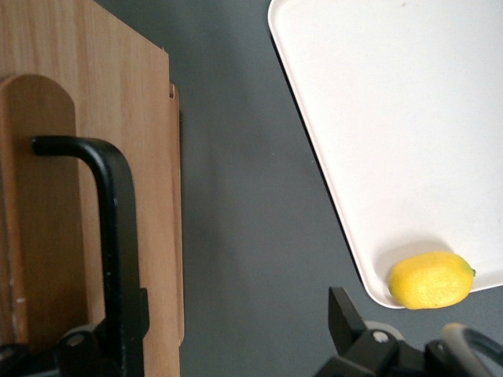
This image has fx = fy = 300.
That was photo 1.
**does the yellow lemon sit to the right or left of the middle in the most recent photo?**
Right

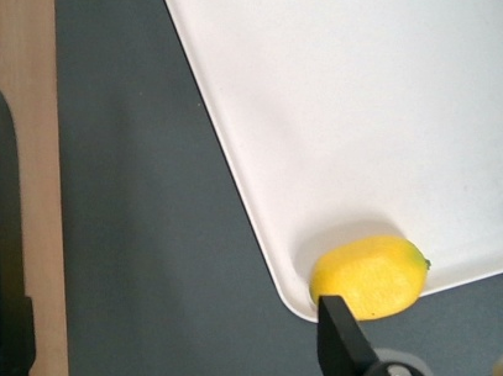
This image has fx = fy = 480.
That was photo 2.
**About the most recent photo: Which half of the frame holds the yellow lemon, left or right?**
Right

